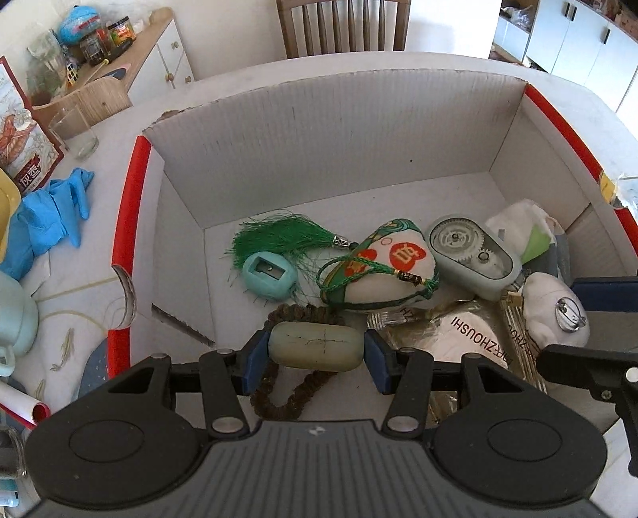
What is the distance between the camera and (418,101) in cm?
17.4

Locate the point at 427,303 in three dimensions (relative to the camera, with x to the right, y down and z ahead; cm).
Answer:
(7.3, 2.6, 18.4)

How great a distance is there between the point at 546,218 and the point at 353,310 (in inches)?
6.11

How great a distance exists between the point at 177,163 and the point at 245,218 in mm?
79

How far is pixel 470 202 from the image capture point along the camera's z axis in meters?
0.236

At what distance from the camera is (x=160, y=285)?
0.137 meters

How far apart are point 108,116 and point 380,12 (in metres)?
0.932

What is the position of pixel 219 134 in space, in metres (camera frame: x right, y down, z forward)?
(-0.060, -0.081, 0.167)

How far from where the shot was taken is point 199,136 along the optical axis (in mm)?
163

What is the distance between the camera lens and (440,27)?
0.862 m

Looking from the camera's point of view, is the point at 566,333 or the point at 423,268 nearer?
the point at 566,333

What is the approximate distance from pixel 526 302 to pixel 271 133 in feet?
0.599

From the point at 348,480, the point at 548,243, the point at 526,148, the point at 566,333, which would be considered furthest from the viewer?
the point at 526,148

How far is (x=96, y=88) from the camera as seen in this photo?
32.3cm

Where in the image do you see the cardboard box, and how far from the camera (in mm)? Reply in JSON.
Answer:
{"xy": [339, 132], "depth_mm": 189}

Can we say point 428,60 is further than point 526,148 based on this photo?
Yes

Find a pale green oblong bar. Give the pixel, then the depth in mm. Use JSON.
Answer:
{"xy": [315, 350], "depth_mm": 149}

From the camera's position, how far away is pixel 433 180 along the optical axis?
0.812ft

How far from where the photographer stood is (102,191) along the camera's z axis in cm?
28.2
